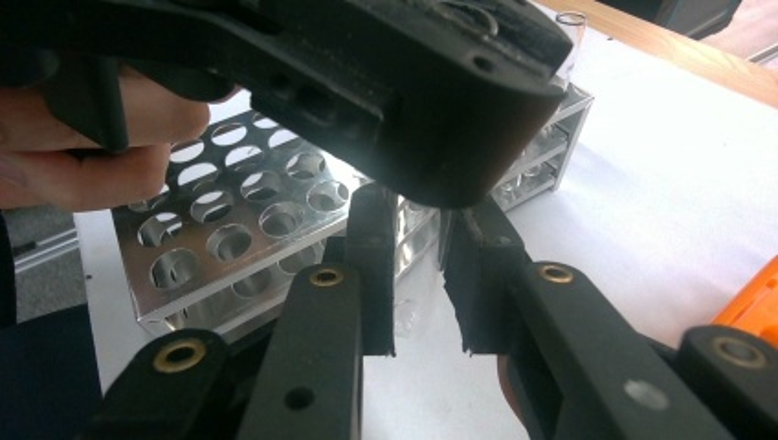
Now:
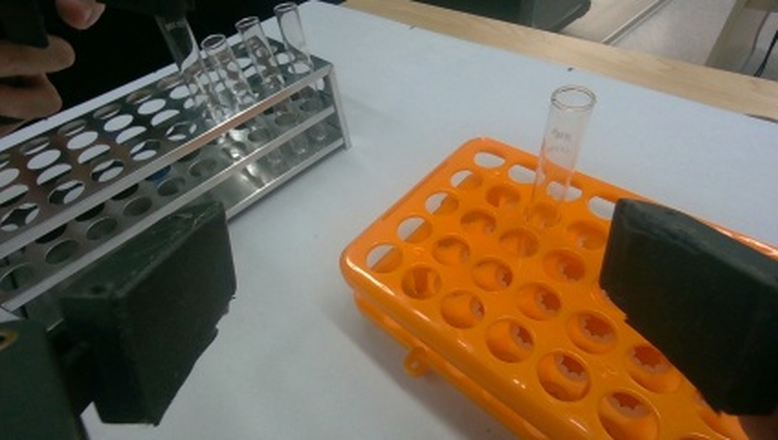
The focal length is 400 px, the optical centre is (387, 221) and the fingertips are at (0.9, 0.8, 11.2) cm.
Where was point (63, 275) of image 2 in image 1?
[269, 305]
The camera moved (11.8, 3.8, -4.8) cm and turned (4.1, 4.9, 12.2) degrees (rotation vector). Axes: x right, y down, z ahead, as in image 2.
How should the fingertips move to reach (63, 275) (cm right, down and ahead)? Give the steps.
Same point in image 1: (269, 305)
Lens distortion: small
With the camera's turn undone = (269, 305) rotated by (-4.1, -4.9, -12.2) degrees = (253, 366)
Parallax in x = 253 − 63 = 190 px
Pixels from centre = 253 − 387 = -134 px
Depth = (focal length × move right − pixels from centre × move ahead) / parallax = (400 × 11.8 − (-134) × (-4.8)) / 190 = (4720 − 643.2) / 190 = 4076.8 / 190 = 21.5 cm
Right of the camera ≈ -17.7 cm
Down from the camera ≈ 3.0 cm
From the fingertips = (right, down, depth) − fingertips = (-17.7, 3.0, 21.5) − (0.9, 0.8, 11.2) = (-18.6, 2.2, 10.3) cm
Would closing now pinch that exact spot? no
